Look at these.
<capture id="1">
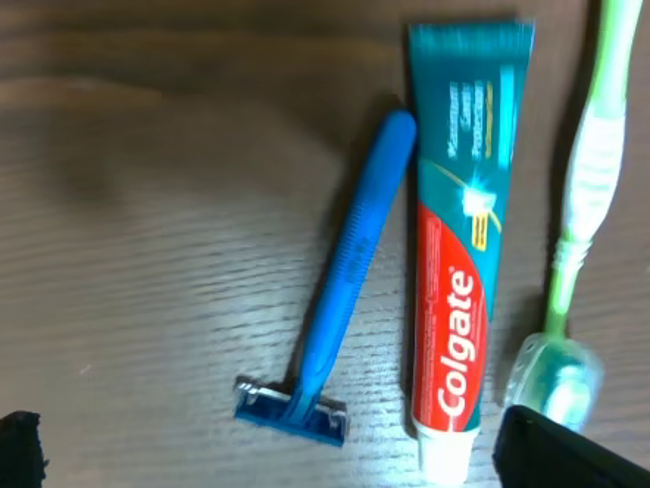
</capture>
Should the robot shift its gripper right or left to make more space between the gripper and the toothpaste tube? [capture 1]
left

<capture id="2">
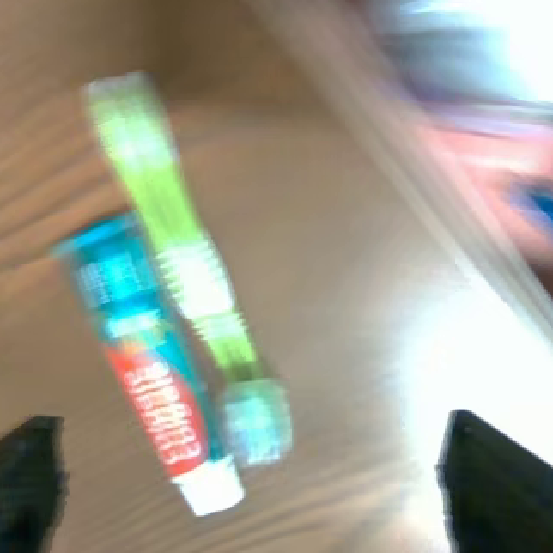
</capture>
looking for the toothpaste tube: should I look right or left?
left

